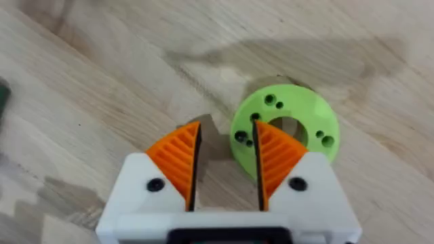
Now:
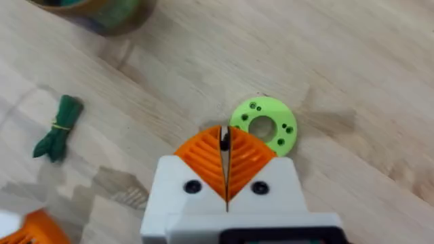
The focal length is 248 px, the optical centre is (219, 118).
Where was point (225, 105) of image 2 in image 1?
[225, 94]
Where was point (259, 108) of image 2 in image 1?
[280, 105]
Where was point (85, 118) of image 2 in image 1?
[15, 107]
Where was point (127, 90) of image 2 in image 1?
[71, 67]
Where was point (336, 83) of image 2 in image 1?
[410, 62]
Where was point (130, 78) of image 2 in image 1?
[74, 47]
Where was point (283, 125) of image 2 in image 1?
[318, 134]
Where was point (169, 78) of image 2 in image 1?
[136, 49]
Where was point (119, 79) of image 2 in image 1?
[57, 49]
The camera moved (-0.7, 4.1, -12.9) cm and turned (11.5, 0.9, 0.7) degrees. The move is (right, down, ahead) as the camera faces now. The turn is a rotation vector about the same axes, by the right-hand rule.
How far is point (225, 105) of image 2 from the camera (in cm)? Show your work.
In image 1: (225, 94)
Lens distortion: small
Corrected for the turn = (225, 94) rotated by (-11.5, -0.9, -0.7) degrees = (221, 144)
Shift in y = 144 - 105 = 39 px
Pixels from centre = 144 - 118 = 26 px
Depth = (focal length · move down - pixels from centre · move ahead) / shift = (248 · 4.1 - 26 · (-12.9)) / 39 = (1016.8 - (-335.4)) / 39 = 1352.2 / 39 = 34.7 cm
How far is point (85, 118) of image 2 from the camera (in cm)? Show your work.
In image 1: (15, 107)
Lens distortion: small
Corrected for the turn = (15, 107) rotated by (-11.5, -0.9, -0.7) degrees = (6, 160)
Shift in x = 6 - 85 = -79 px
Pixels from centre = 6 - 219 = -213 px
Depth = (focal length · move right - pixels from centre · move ahead) / shift = (248 · (-0.7) - (-213) · (-12.9)) / (-79) = (-173.6 - 2747.7) / (-79) = -2921.3 / (-79) = 37.0 cm
